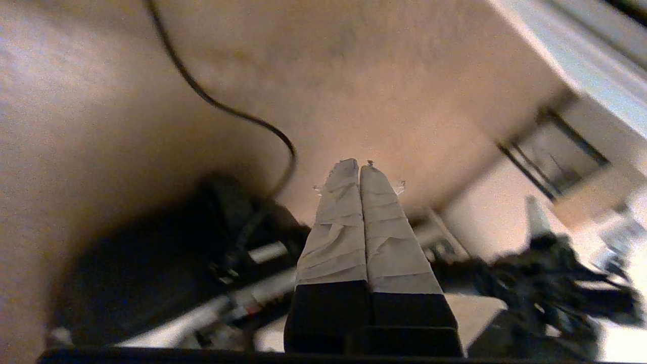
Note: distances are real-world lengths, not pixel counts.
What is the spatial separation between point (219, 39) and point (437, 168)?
139.5cm

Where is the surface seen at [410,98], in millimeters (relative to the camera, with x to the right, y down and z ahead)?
(256, -254, 967)

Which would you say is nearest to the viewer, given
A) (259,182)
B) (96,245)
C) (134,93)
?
(134,93)

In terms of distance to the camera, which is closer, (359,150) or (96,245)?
(96,245)

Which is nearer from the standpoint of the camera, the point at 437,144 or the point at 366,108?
the point at 366,108

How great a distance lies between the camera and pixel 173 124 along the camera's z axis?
53.4 centimetres

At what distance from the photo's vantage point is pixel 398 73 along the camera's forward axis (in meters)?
0.831

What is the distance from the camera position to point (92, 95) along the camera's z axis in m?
0.423

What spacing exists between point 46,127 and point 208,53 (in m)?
0.227

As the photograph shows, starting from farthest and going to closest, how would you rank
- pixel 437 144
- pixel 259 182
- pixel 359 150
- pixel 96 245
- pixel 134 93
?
pixel 437 144, pixel 359 150, pixel 259 182, pixel 96 245, pixel 134 93

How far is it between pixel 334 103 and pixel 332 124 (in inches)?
2.80

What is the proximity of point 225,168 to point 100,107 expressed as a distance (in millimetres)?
278

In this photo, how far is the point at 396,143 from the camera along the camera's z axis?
114.1 cm

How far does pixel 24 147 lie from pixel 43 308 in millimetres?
430

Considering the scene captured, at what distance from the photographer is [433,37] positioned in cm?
80.9

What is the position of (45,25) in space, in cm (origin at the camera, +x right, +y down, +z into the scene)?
(-28.8, -16.7, 34.5)

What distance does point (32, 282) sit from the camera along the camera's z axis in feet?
1.963

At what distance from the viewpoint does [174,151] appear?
57.6 centimetres

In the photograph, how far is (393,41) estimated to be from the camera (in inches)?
28.45

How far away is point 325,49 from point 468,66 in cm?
63.3

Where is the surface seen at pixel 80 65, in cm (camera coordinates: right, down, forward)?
(-28.6, -14.2, 39.0)

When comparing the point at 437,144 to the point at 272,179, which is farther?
the point at 437,144

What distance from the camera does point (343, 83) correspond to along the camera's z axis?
2.373 ft
